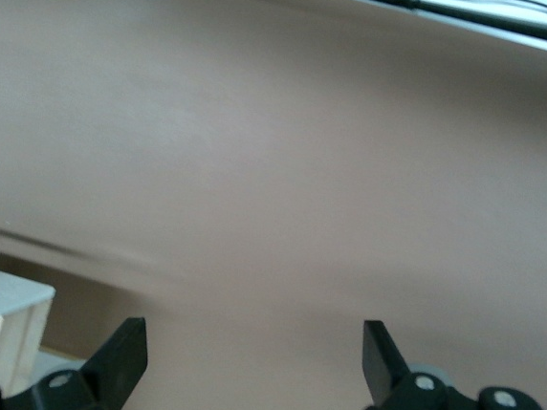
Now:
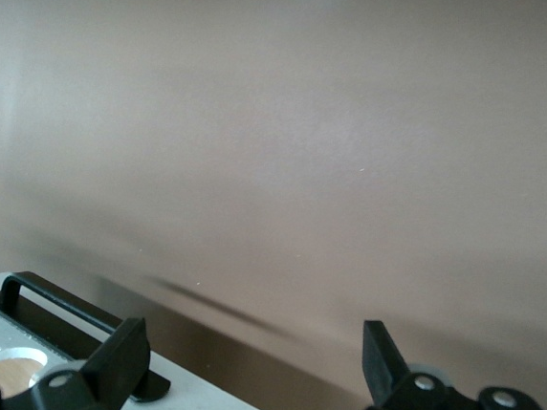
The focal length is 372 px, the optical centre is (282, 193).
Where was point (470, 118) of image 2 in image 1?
[209, 113]
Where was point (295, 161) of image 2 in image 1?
[97, 131]
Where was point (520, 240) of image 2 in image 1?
[232, 187]
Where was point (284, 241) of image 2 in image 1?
[86, 189]
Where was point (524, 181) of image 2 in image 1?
[235, 152]
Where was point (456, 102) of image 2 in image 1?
[202, 102]
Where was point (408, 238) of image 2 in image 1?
[170, 186]
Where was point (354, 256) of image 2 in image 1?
[135, 199]
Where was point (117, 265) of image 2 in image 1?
out of view
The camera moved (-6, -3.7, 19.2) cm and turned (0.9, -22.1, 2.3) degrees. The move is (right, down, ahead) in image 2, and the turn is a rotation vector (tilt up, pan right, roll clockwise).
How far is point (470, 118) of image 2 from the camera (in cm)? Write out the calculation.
In image 1: (209, 113)
Lens distortion: small
Without the rotation = (209, 113) rotated by (-0.9, 22.1, -2.3) degrees = (351, 119)
Shift in x = 351 - 470 = -119 px
Pixels from centre = 351 - 282 = 69 px
Depth = (focal length * move right - pixels from centre * move ahead) / shift = (372 * (-6) - 69 * 19.2) / (-119) = (-2232 - 1324.8) / (-119) = -3556.8 / (-119) = 29.9 cm
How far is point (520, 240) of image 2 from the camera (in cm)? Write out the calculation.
In image 1: (232, 187)
Lens distortion: small
Without the rotation = (232, 187) rotated by (-0.9, 22.1, -2.3) degrees = (378, 192)
Shift in x = 378 - 520 = -142 px
Pixels from centre = 378 - 282 = 96 px
Depth = (focal length * move right - pixels from centre * move ahead) / shift = (372 * (-6) - 96 * 19.2) / (-142) = (-2232 - 1843.2) / (-142) = -4075.2 / (-142) = 28.7 cm
